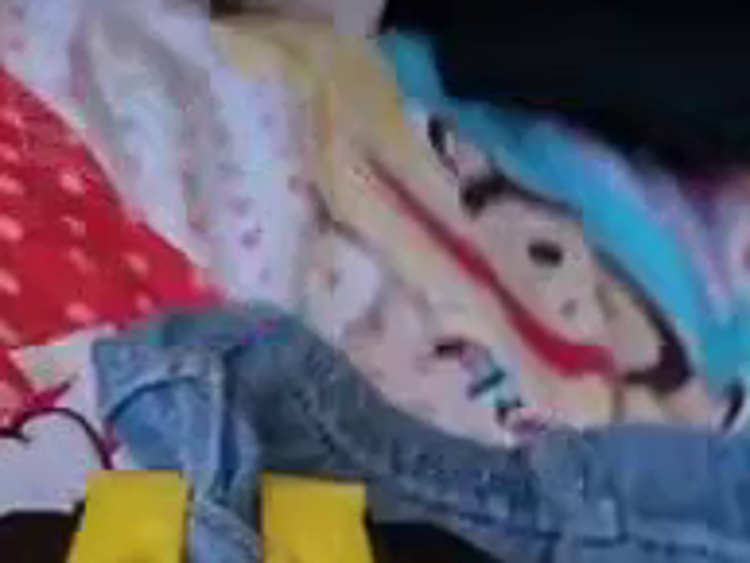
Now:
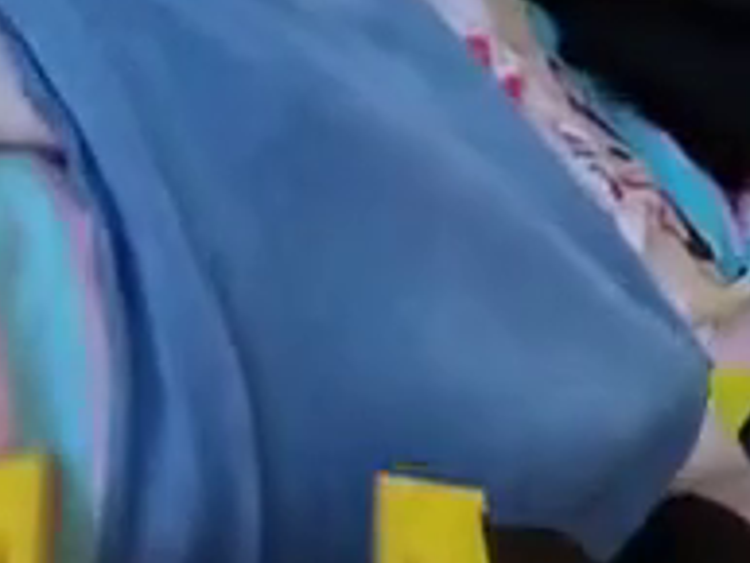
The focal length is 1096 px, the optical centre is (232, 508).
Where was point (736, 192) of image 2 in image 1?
[708, 208]
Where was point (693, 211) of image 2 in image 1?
[654, 280]
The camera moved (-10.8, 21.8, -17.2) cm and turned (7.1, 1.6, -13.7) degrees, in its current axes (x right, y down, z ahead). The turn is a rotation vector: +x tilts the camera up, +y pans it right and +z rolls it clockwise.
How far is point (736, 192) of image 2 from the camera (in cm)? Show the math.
Same point in image 1: (708, 208)
Lens distortion: too large to triangulate
Depth by eye ≈ 85.8 cm
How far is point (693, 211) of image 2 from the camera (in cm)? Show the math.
Same point in image 1: (654, 280)
Lens distortion: too large to triangulate
Depth by eye ≈ 75.9 cm
